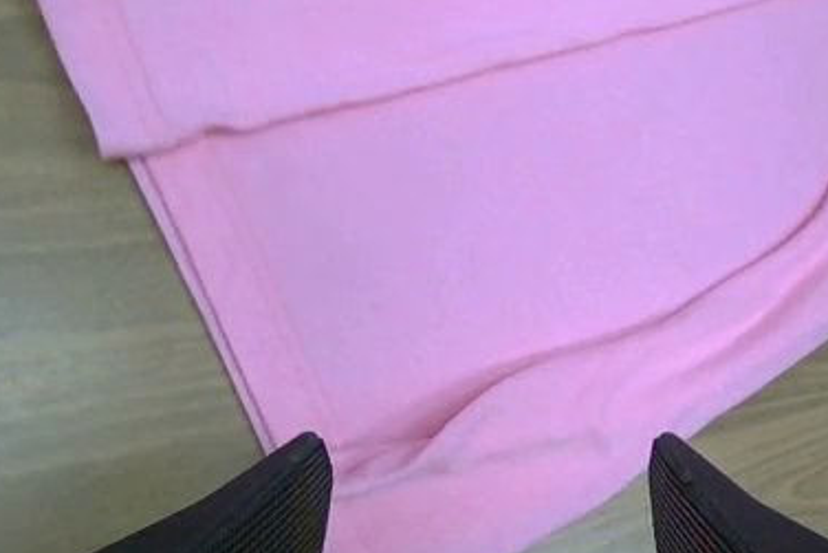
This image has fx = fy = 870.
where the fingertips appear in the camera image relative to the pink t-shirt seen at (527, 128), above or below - below
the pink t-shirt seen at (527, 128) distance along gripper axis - 21.2 cm
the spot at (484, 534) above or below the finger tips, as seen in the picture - below
